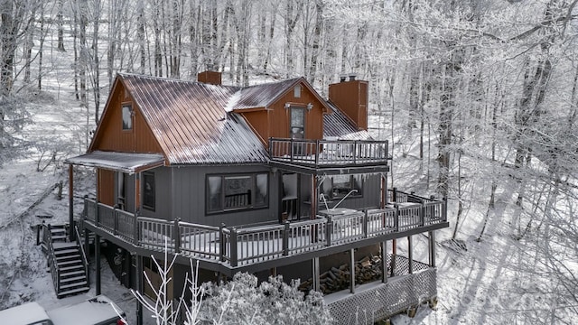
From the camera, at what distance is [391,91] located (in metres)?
25.1

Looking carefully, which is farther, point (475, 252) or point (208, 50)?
point (208, 50)

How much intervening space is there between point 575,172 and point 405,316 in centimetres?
1031

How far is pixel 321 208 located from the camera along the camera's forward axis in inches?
606

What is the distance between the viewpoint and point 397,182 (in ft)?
80.5

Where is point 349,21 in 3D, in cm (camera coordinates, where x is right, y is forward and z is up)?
(170, 1105, 401)

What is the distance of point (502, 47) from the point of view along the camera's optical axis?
7.52 metres

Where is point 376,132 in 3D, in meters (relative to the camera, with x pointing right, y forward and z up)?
(6.55, 29.30, 2.27)

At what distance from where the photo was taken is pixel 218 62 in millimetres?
29453

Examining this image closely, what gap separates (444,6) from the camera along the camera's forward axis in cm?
1777

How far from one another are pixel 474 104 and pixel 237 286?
13.7 metres

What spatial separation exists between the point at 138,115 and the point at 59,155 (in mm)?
11754

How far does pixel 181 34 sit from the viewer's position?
29.0 metres

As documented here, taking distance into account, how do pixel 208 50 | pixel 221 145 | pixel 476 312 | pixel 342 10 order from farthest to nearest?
pixel 208 50 → pixel 476 312 → pixel 221 145 → pixel 342 10

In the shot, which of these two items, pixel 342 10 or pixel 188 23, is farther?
pixel 188 23

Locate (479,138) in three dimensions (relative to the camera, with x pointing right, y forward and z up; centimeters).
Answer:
(876, 1797, 110)

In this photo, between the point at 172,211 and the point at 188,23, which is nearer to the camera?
the point at 172,211

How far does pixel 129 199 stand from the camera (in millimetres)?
14680

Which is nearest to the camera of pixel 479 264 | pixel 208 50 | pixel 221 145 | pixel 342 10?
pixel 342 10

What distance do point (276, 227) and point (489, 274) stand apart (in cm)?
1342

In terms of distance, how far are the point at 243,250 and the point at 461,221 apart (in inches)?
628

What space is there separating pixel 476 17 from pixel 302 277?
10360 millimetres

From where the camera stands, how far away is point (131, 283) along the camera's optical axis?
15.1 metres
